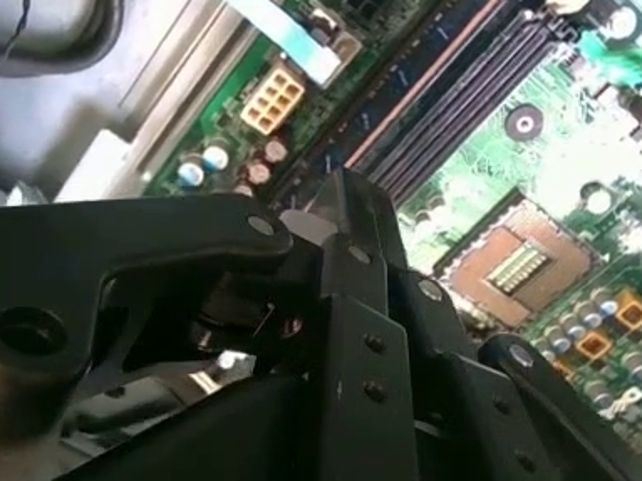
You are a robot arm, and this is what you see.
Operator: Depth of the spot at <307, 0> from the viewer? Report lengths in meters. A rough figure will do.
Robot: approximately 0.18 meters
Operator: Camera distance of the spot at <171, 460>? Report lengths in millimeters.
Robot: approximately 69 millimeters
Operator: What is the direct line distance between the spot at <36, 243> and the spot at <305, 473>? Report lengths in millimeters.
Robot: approximately 42 millimeters
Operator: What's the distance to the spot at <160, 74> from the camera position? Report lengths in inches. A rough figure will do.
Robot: approximately 8 inches
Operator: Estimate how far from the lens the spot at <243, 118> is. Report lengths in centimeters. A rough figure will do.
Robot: approximately 19 centimeters
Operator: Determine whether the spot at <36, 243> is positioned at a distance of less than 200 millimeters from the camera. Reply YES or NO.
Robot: YES
